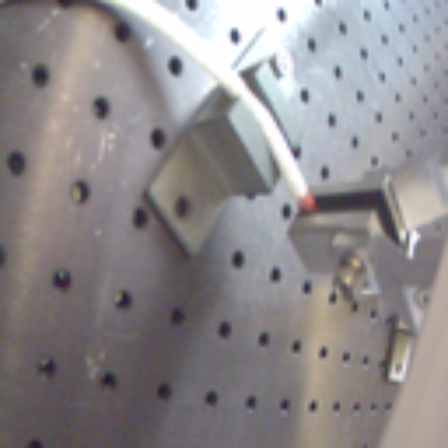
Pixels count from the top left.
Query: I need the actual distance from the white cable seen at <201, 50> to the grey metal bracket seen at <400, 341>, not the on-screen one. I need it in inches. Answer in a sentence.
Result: The segment joining the white cable seen at <201, 50> and the grey metal bracket seen at <400, 341> has a length of 8.6in.
